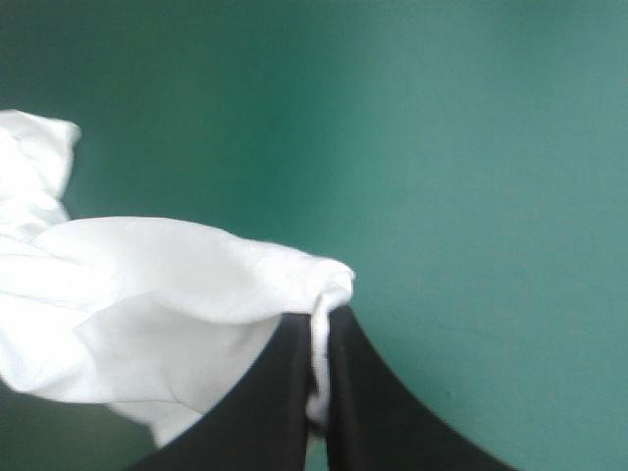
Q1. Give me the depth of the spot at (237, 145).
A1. 44.7 cm.

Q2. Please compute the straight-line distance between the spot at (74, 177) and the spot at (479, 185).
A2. 37.3 cm.

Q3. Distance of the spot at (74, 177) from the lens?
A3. 47.1 cm.

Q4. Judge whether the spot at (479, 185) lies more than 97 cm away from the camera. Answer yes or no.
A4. No.

